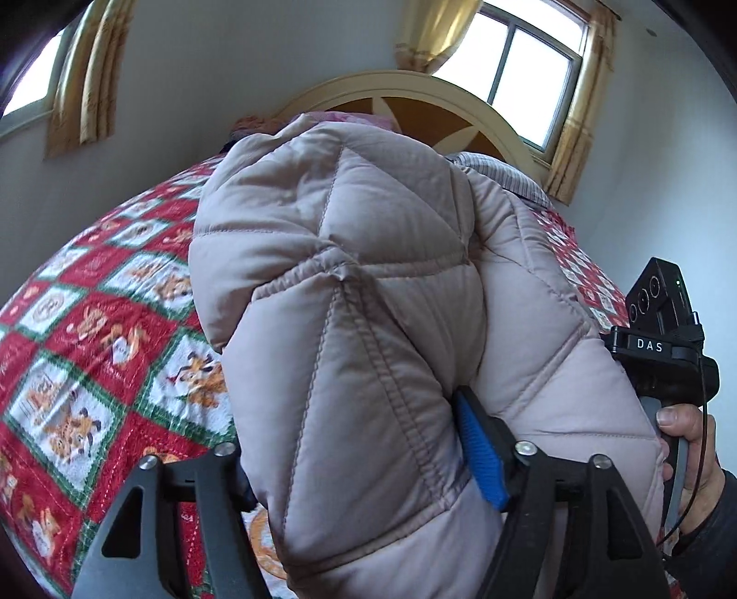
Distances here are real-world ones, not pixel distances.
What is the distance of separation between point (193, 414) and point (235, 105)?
5.878ft

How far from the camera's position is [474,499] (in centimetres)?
7.3

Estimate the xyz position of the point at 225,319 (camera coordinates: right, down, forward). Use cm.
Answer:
(-4.7, 0.0, 8.4)

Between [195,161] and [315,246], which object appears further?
[195,161]

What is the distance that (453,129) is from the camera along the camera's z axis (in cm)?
126.2

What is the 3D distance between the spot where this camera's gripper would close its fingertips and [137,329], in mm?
192

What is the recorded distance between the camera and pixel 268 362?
73 mm

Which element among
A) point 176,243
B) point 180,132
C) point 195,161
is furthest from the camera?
point 195,161

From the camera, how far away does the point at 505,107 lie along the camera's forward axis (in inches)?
48.43

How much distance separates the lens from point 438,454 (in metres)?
0.079

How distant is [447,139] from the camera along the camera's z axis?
1305mm

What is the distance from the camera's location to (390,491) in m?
0.068

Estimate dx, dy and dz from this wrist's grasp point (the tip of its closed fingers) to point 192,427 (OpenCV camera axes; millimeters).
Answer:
(-107, 31, 8)

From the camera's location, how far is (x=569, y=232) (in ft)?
4.446

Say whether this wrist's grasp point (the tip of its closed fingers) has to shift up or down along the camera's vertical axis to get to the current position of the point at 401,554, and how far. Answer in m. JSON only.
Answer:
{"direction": "down", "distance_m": 0.030}

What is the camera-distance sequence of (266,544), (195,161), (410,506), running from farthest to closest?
1. (195,161)
2. (266,544)
3. (410,506)

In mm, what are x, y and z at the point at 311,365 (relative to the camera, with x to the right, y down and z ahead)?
(-15, 13, 73)

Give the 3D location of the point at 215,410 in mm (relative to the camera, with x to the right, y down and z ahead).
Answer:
(-97, 58, 152)

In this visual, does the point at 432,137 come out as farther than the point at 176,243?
Yes

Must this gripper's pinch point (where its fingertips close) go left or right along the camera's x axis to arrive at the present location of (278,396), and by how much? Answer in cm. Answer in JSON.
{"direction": "left", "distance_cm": 2.4}

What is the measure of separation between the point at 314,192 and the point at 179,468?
0.342ft

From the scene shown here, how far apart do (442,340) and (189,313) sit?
203 millimetres

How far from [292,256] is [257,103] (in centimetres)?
174.6

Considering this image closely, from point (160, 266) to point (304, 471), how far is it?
0.919 ft

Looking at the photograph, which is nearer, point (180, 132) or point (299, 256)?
point (299, 256)

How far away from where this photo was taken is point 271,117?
49.29 inches

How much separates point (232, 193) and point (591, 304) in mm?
660
